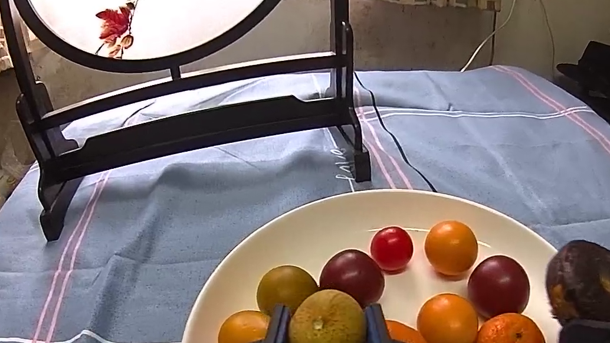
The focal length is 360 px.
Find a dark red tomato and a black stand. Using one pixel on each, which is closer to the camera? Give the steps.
Dark red tomato: at (391, 247), depth ≈ 24.1 cm
Black stand: at (64, 162), depth ≈ 33.2 cm
Depths: 24.1 < 33.2
Answer: dark red tomato
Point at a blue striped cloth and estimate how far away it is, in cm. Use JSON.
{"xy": [43, 329], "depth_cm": 21.5}
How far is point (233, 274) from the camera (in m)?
0.225
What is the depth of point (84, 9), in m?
0.236
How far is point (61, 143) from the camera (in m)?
0.336
